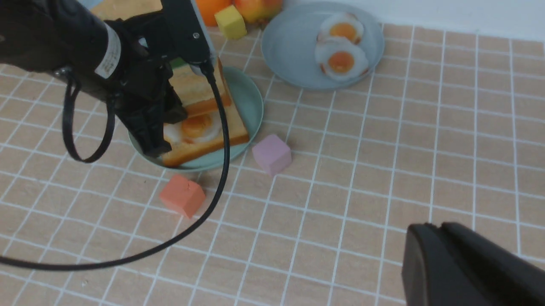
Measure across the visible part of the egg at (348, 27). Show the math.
Actual span: about 6.8 cm
Edge pixels: (321, 25), (364, 29)
Span in pixels = sqrt((364 - 321)^2 + (29 - 25)^2) = 43 px
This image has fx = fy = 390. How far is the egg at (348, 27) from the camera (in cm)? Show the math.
Depth = focal length * actual span / span in pixels = 390 * 6.8 / 43 = 61.7 cm
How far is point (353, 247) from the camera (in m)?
0.442
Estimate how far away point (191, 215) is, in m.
0.470
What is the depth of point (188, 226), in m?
0.468
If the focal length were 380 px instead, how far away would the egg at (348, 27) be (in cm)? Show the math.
Depth = focal length * actual span / span in pixels = 380 * 6.8 / 43 = 60.1 cm
